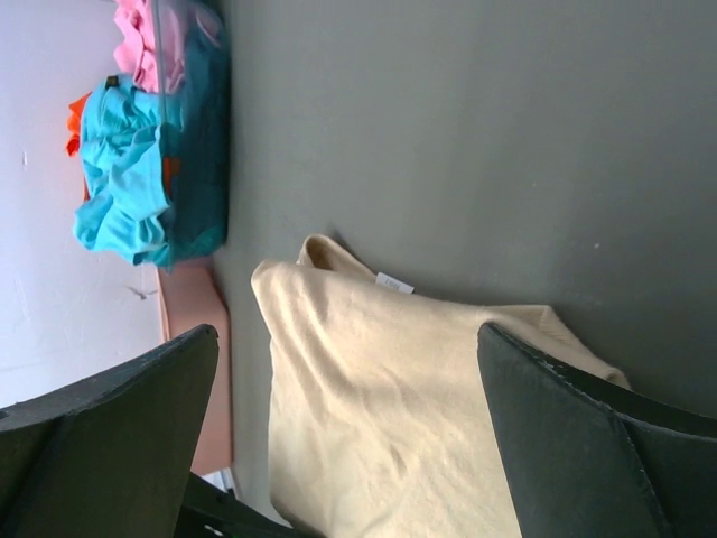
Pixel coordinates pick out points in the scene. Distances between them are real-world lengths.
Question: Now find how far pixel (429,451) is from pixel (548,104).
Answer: around 12.0 centimeters

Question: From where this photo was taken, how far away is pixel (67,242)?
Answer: around 69.5 centimeters

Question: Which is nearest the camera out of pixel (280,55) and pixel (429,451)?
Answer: pixel (429,451)

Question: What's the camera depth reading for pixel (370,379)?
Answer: around 18.7 centimeters

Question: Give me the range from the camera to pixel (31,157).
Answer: around 63.2 centimeters

